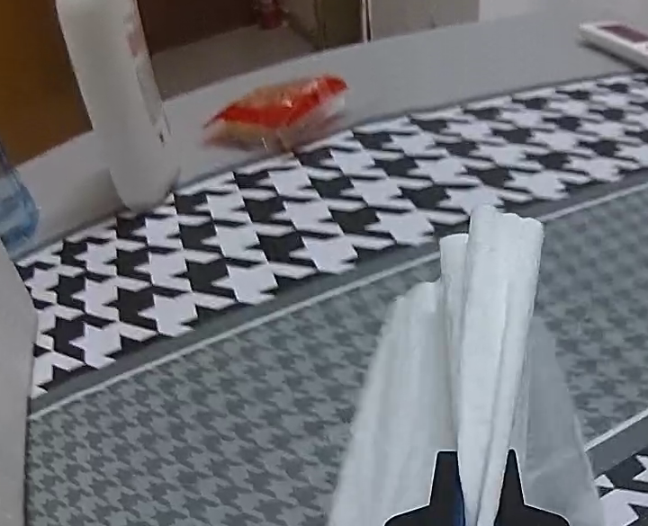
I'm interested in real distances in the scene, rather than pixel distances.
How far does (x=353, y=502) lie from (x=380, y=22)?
1.99m

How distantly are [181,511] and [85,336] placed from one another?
10.5 centimetres

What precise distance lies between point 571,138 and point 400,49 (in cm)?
19.7

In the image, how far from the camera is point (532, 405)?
145 millimetres

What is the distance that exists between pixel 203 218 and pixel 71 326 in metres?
0.09

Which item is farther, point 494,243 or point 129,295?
point 129,295

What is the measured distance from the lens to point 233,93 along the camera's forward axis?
1.366 feet

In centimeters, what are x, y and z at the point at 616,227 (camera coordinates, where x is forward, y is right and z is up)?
(21.9, 12.7, 1.8)

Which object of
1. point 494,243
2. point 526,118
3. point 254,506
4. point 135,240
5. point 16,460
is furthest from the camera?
point 526,118

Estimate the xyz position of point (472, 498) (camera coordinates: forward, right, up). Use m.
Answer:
(0.093, 0.026, -0.043)

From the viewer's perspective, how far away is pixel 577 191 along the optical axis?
24.5 cm

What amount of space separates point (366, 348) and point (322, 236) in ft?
0.23

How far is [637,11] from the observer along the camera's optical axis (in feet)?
4.29

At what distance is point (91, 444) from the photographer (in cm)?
18.6

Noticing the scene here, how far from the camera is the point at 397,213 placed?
0.25 meters

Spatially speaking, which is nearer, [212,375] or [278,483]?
[278,483]

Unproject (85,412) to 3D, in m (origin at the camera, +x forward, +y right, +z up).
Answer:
(0.198, -0.097, -0.054)

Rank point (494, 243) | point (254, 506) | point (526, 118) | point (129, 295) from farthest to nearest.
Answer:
point (526, 118) > point (129, 295) > point (254, 506) > point (494, 243)

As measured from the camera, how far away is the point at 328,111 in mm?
324

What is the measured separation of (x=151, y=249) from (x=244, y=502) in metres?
0.15

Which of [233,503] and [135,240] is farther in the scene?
[135,240]

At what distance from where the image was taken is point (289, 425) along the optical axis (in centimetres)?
17.5

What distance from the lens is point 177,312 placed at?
231 millimetres
